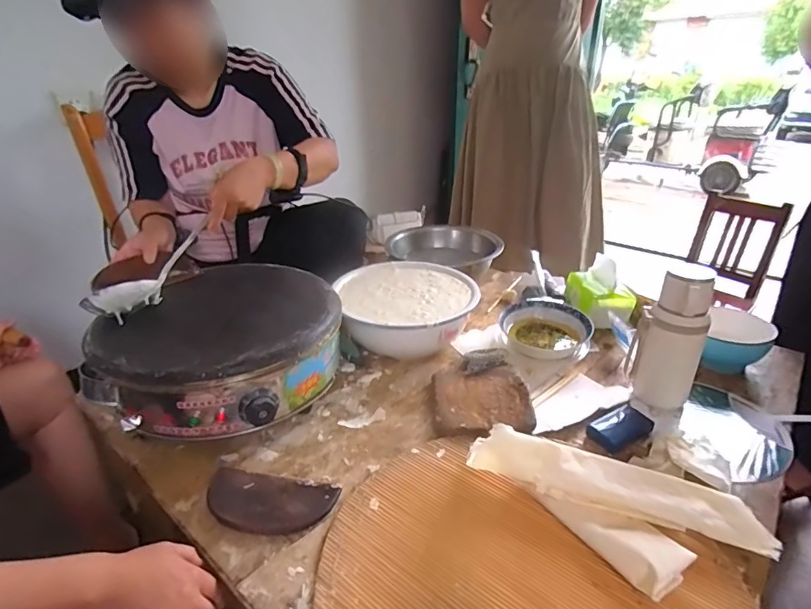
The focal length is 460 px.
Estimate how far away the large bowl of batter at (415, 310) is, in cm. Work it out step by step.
Edges: (333, 289), (479, 289)
Real size ≈ 29.1 cm
Size in the image = 479 - 333 = 146 px
Depth = focal length * real size / size in the image = 460 * 29.1 / 146 = 91.7 cm
